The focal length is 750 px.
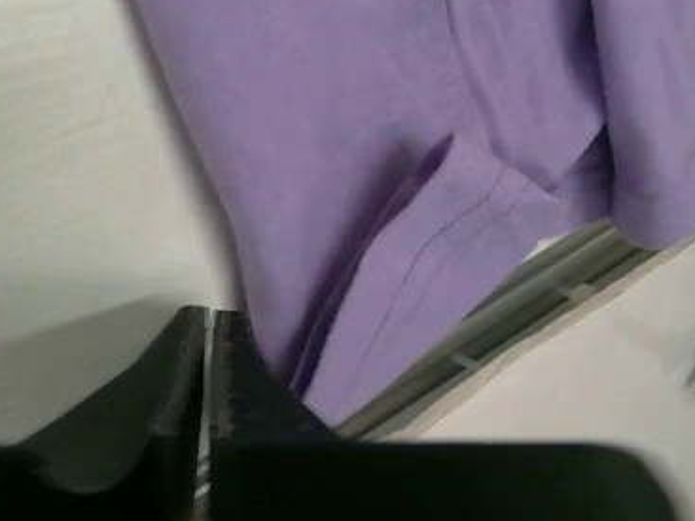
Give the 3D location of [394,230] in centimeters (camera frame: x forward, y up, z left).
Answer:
(16.8, 0.7, -1.0)

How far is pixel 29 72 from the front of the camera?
11.5cm

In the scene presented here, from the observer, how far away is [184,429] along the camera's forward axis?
93mm

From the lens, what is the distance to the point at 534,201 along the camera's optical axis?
0.643 ft

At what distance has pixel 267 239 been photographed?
15.2 centimetres

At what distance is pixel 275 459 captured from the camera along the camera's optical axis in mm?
34

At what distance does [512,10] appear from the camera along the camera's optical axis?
179 millimetres

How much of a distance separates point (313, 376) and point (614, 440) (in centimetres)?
24.1

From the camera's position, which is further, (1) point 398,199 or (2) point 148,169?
(1) point 398,199

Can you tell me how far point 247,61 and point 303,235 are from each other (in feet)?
0.13

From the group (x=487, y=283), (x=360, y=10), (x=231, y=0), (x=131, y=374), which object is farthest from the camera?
(x=487, y=283)

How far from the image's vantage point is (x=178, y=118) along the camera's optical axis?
138 millimetres

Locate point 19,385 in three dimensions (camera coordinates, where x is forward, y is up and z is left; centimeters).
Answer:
(13.8, -2.4, 6.4)

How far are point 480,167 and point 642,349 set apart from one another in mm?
194

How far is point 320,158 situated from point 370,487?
12.5cm

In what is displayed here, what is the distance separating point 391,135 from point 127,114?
0.06 meters

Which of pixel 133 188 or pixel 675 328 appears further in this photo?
pixel 675 328

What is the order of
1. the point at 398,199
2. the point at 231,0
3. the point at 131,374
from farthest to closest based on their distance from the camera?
the point at 398,199 → the point at 231,0 → the point at 131,374

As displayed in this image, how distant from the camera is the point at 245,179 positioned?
0.470ft

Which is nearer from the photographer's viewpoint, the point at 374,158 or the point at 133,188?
the point at 133,188

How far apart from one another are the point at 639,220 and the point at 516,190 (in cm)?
5.9

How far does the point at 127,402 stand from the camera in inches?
3.64

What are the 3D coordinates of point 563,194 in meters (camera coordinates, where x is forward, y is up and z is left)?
(0.216, 0.019, -0.059)
